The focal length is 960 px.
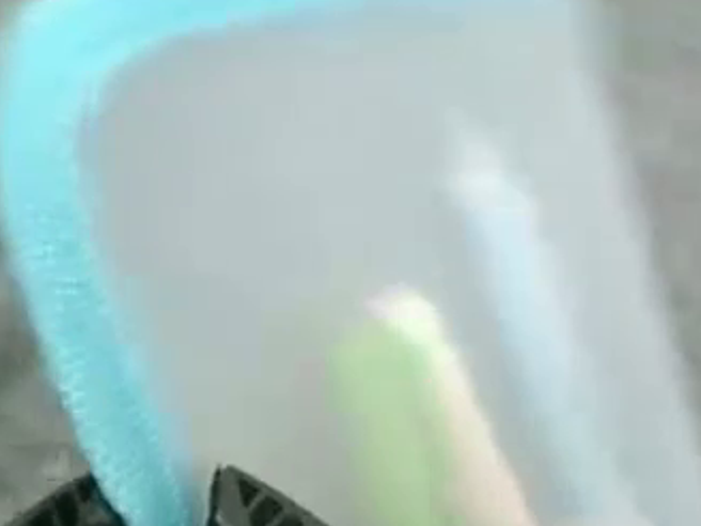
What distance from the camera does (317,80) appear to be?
0.202 m

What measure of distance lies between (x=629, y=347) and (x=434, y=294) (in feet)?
0.218

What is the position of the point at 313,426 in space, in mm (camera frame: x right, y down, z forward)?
(-7, 32, 189)

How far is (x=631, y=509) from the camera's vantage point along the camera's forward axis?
0.770 ft

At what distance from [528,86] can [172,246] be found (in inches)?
4.32

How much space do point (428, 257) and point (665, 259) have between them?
83mm

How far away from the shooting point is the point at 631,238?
0.262 m

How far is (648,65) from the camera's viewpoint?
0.923ft

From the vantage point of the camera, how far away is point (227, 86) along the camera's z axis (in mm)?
189

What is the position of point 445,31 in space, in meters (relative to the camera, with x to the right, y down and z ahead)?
(0.021, -0.053, 0.232)

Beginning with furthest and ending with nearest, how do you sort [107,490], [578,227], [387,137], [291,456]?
[578,227]
[387,137]
[291,456]
[107,490]

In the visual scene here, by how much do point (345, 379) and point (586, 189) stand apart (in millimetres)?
95

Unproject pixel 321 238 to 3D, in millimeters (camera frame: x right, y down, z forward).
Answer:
(-6, -5, 199)

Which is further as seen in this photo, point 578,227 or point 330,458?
point 578,227

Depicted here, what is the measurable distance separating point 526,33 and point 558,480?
0.111 m

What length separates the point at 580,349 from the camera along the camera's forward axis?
0.776ft

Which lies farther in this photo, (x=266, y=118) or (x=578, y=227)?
(x=578, y=227)

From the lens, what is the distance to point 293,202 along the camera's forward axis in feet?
0.643

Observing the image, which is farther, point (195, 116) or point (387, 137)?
point (387, 137)

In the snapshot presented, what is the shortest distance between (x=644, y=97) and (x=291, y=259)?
0.429ft

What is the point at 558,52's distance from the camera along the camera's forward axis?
0.858 ft

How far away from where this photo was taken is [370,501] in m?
0.190

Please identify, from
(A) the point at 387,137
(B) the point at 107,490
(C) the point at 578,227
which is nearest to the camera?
(B) the point at 107,490
